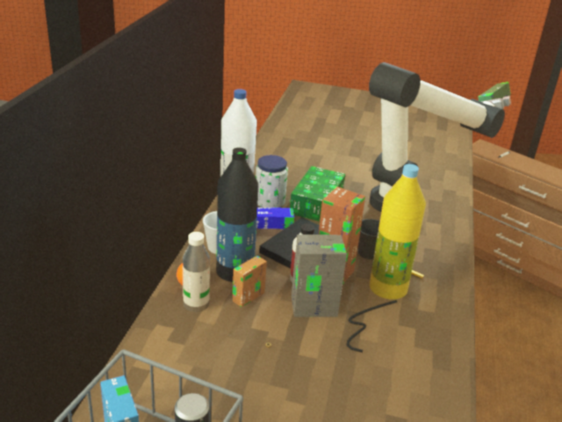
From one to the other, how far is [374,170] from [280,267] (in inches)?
16.22

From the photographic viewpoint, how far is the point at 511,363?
2682mm

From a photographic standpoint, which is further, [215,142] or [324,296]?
[215,142]

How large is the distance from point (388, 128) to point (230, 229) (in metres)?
0.51

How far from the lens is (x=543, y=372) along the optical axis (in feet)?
8.70

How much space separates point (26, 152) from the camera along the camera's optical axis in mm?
1389

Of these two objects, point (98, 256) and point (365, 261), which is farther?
point (98, 256)

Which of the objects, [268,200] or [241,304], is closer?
[241,304]

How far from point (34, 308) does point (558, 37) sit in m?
2.68

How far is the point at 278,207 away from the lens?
1.78 m

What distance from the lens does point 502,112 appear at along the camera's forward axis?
1844 mm

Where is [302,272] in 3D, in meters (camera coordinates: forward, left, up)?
(1.354, -0.044, -0.124)

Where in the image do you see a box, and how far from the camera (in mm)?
(495,92), 2097 mm

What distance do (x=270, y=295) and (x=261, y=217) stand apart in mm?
270

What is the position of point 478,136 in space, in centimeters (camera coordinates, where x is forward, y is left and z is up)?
(428.7, -127.2, 47.9)

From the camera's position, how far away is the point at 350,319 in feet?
4.64

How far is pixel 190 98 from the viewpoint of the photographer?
7.689ft

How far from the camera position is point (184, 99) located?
228.4 centimetres
